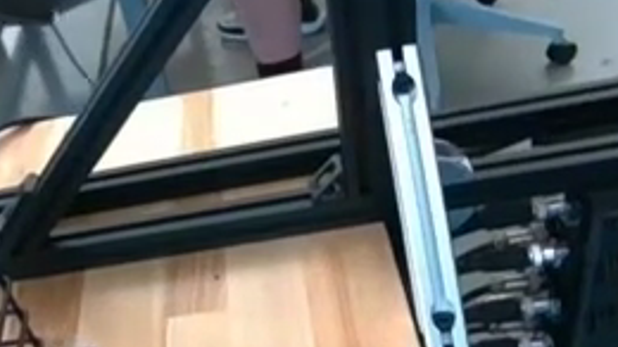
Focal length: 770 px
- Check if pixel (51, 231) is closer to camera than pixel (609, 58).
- yes
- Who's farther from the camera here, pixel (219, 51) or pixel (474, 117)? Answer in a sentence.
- Of pixel (219, 51) and pixel (474, 117), the more remote from the camera is pixel (219, 51).
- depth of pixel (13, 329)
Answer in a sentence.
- The image puts pixel (13, 329) at a depth of 426 mm.
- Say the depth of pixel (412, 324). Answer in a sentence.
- The image puts pixel (412, 324) at a depth of 399 mm.
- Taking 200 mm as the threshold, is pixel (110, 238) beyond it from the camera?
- yes
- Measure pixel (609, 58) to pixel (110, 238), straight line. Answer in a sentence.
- Pixel (609, 58) and pixel (110, 238) are 1915 mm apart.
